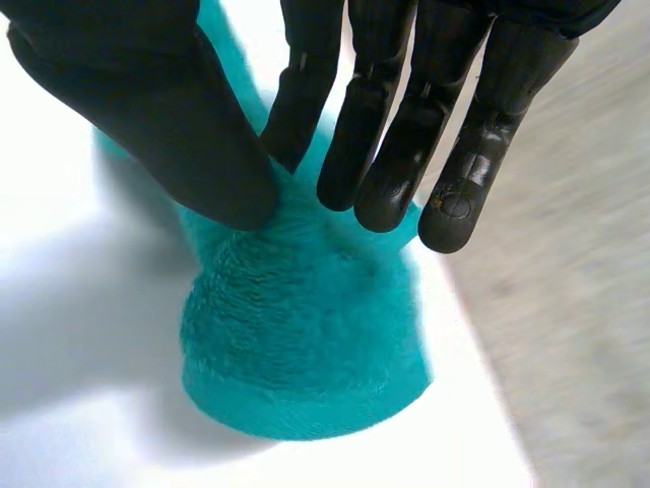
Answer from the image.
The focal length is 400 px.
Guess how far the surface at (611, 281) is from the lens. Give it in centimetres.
Roughly 52 cm from the viewpoint.

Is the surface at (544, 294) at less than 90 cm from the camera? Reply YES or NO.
YES

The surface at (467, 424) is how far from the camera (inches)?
About 20 in.

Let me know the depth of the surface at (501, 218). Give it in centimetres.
It's roughly 60 cm from the lens.

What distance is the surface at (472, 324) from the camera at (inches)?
Around 24 in.

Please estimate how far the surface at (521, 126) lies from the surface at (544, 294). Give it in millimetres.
approx 245 mm

